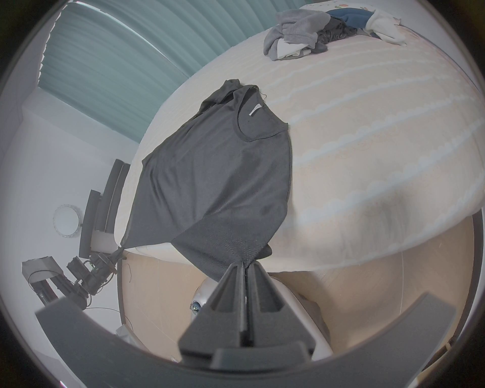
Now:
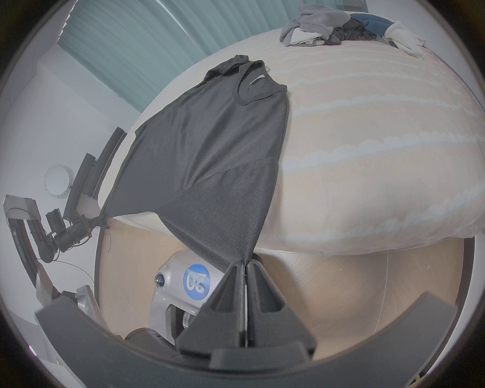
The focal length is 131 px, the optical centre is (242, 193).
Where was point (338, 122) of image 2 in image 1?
[346, 165]
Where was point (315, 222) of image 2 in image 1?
[335, 257]
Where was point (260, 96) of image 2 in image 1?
[267, 136]
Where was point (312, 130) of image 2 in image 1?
[325, 176]
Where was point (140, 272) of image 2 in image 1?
[167, 298]
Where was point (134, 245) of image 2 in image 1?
[156, 273]
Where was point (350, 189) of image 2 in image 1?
[360, 229]
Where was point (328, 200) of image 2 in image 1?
[344, 240]
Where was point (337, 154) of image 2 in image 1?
[349, 200]
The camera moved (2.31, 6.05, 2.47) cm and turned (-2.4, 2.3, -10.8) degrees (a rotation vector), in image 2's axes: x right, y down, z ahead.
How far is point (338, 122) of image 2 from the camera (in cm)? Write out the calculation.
Same point in image 1: (346, 165)
Lens distortion: too large to triangulate
Depth by eye ≈ 11.2 cm
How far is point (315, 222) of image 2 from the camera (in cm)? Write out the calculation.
Same point in image 1: (335, 257)
Lens distortion: too large to triangulate
Depth by eye ≈ 10.4 cm
